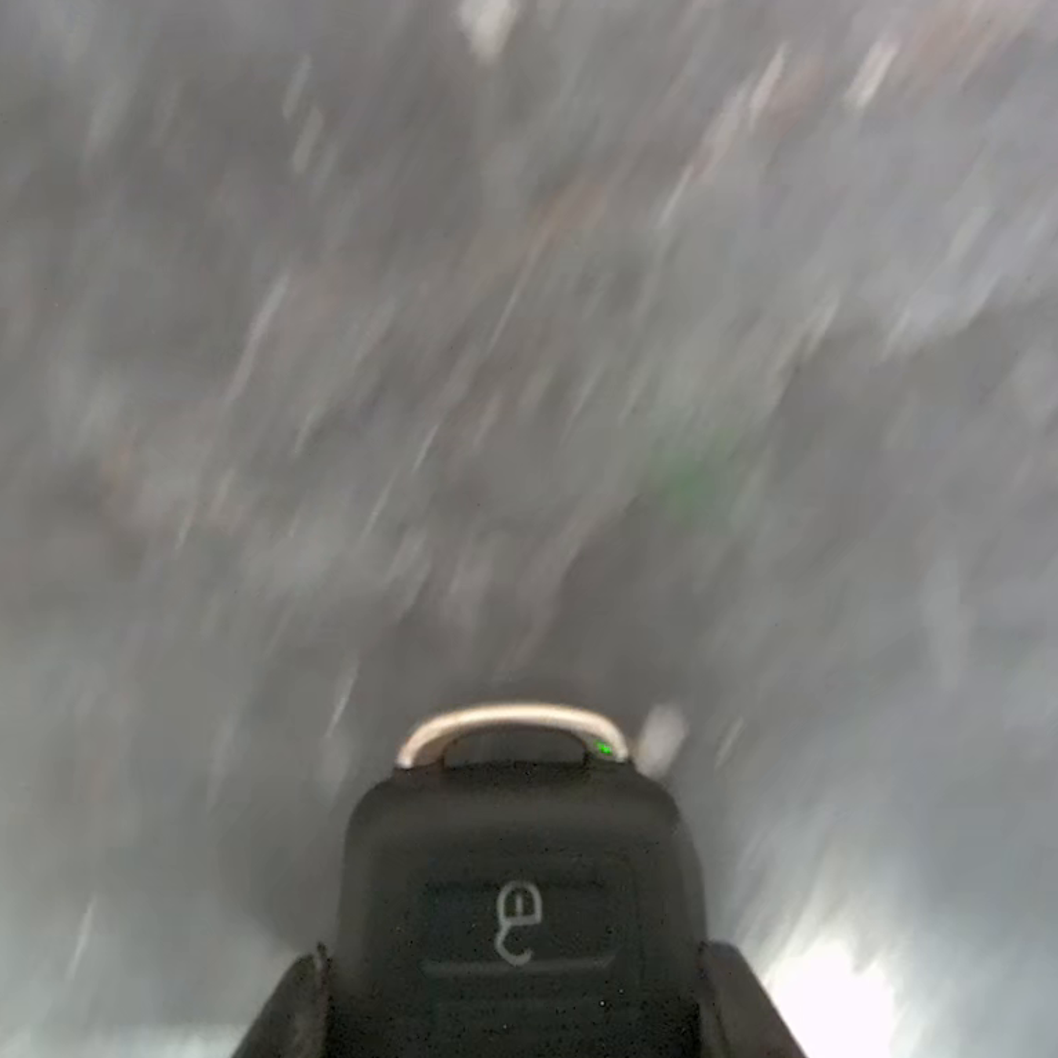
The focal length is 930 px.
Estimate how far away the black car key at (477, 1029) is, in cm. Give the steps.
True size ≈ 3.0 cm
Endpoints: (331, 1029), (695, 1029)
Apparent size = 695 − 331 = 364 px
Distance = focal length × true size / apparent size = 930 × 3.0 / 364 = 7.7 cm
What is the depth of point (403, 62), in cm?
8.5
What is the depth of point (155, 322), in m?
0.089
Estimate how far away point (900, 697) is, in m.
0.092
